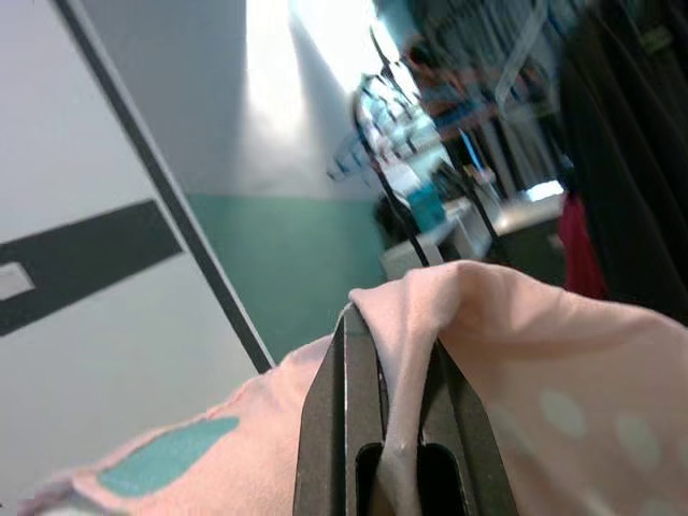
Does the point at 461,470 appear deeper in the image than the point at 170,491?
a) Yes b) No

b

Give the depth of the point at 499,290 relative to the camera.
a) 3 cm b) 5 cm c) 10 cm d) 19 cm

c

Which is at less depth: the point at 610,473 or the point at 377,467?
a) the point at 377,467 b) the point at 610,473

a

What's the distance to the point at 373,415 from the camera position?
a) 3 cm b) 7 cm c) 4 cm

b

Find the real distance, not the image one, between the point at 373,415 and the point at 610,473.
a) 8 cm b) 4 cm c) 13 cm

a

